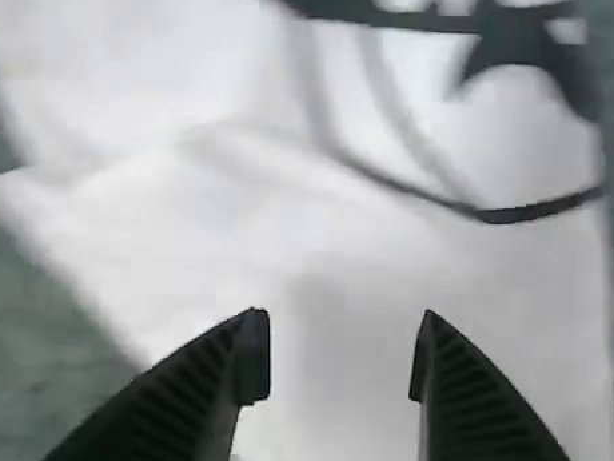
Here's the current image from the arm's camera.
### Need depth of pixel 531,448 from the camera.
~0.089 metres

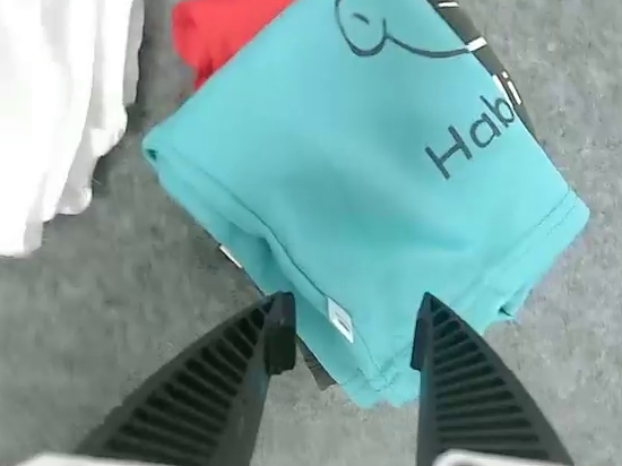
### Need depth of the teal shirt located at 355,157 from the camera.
~0.196 metres

